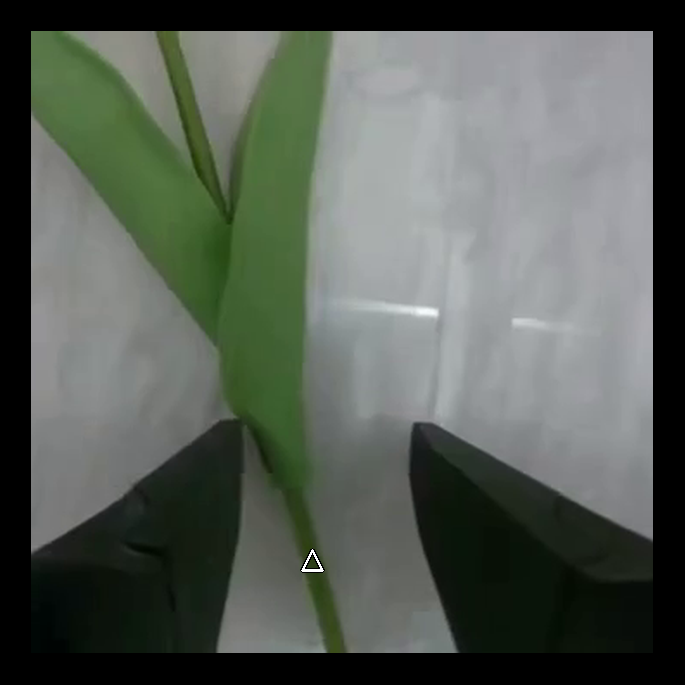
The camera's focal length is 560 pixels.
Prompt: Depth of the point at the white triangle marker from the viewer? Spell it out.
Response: Eleven centimetres

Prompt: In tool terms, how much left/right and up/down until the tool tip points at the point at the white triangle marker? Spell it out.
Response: Left zero centimetres / down two centimetres

